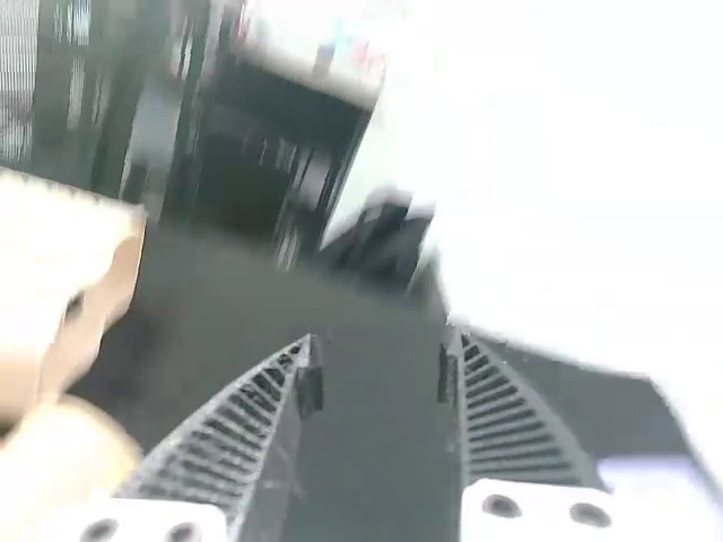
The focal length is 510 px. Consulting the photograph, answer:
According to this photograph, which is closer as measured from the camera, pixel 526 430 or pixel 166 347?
pixel 526 430

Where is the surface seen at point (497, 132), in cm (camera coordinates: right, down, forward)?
(31.2, -28.6, 112.4)

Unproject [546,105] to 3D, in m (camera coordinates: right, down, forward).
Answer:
(0.397, -0.328, 1.070)

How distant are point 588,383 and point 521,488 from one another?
461 millimetres

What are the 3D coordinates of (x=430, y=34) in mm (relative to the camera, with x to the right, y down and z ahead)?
(168, -508, 1143)

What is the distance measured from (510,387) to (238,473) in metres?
0.054

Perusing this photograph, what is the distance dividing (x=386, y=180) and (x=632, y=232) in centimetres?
55.3

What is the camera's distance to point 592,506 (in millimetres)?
75

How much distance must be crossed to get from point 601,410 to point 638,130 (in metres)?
0.754

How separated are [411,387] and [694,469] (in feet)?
0.837

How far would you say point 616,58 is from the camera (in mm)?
998

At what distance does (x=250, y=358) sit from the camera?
0.365 metres

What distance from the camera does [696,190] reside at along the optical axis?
0.993 meters

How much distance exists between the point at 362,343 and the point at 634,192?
0.849 m

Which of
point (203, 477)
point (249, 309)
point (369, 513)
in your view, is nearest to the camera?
point (203, 477)

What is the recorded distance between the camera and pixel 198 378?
336 mm

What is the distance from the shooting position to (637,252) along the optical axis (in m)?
1.038

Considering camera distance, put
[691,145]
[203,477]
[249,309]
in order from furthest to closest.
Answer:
[691,145]
[249,309]
[203,477]

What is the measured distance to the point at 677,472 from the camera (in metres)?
0.421

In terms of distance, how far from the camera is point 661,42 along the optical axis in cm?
96.5

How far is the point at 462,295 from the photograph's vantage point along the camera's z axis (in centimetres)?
121.2

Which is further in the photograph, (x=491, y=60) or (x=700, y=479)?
(x=491, y=60)

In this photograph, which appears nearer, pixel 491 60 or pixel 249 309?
pixel 249 309
